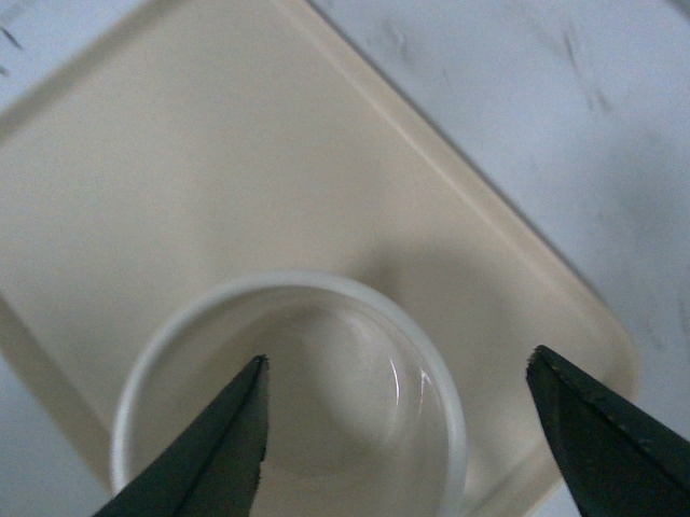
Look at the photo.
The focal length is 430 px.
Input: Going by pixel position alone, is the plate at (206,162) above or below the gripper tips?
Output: above
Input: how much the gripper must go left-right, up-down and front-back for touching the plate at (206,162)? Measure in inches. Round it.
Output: left 3 inches; up 0 inches; forward 6 inches
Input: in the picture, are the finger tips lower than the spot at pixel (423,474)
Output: no
